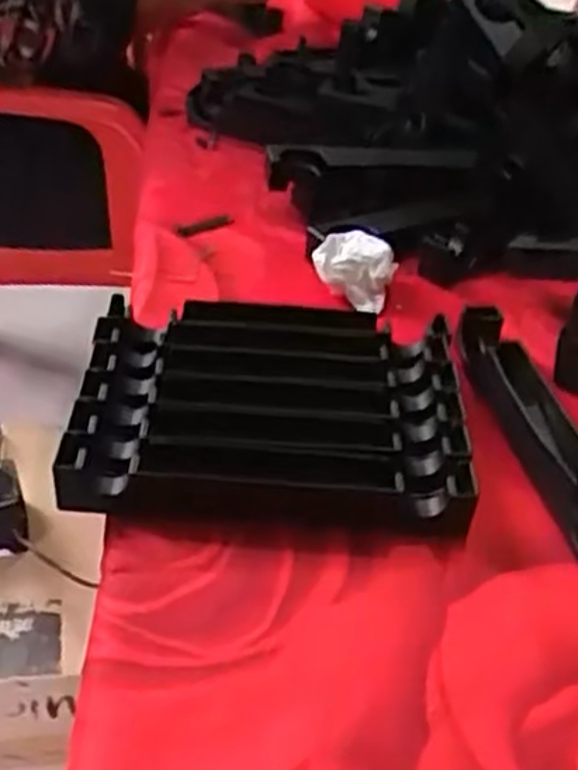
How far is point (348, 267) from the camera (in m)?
0.612
